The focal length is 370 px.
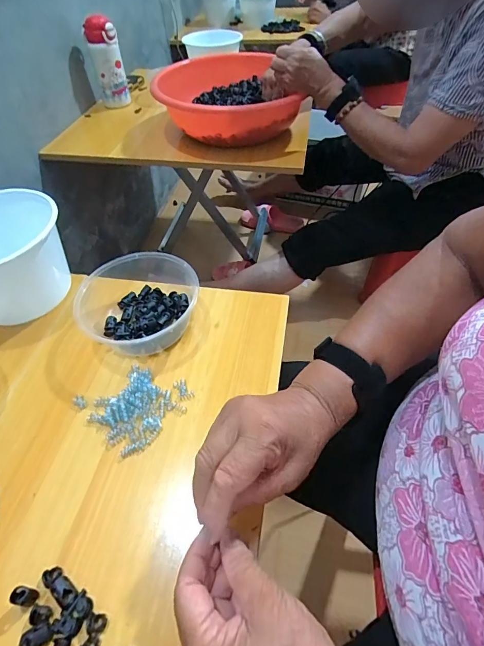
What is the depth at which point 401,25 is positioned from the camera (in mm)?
843

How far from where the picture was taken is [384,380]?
0.336m

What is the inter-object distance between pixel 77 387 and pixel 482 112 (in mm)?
734

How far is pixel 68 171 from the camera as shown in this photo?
872 mm

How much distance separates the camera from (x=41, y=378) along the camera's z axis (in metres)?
0.425

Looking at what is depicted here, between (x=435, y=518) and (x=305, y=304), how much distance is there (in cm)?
90.9

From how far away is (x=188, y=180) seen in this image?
3.193ft

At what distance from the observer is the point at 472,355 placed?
22.3cm

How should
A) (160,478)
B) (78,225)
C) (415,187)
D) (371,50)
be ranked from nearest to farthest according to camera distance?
(160,478) < (415,187) < (78,225) < (371,50)

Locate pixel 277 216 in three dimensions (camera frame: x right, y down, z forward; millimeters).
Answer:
(132, -399, 1337)

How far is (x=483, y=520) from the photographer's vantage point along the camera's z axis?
222mm

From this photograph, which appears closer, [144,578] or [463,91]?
[144,578]

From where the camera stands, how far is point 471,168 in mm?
718

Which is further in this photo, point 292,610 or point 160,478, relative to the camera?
point 160,478

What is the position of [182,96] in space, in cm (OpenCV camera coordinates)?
(-15.1, -57.2, 87.6)

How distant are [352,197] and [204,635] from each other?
137.7cm

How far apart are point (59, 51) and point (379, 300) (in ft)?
2.974

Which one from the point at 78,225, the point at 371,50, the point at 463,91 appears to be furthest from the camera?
the point at 371,50

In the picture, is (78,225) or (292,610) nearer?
(292,610)

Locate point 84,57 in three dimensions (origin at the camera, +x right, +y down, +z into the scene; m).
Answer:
(-0.393, -0.665, 0.856)

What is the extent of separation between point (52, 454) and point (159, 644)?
0.187 meters

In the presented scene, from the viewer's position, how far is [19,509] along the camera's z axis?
35.5 cm

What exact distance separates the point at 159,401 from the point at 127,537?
0.121 m
